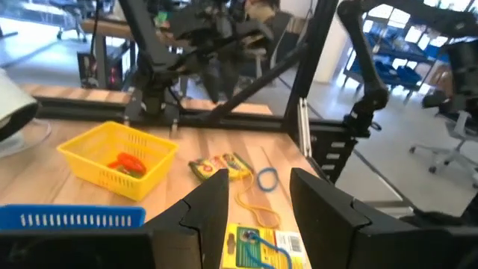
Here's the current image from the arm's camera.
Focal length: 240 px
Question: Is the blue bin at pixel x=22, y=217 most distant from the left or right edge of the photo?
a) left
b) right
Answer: b

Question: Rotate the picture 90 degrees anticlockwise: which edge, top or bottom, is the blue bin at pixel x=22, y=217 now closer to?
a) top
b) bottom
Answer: b

